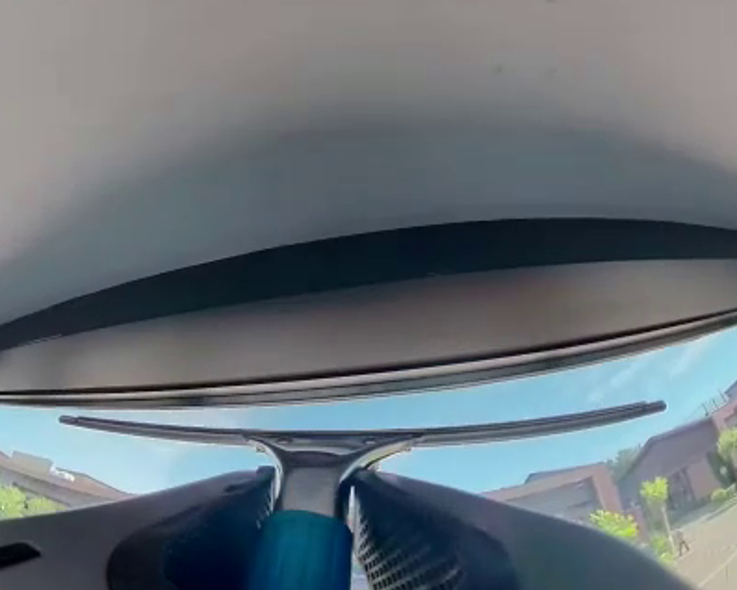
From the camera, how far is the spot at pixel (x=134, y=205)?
approximately 12.2 cm
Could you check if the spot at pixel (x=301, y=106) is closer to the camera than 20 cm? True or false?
true
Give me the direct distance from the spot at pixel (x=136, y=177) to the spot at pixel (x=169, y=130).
approximately 3.3 cm
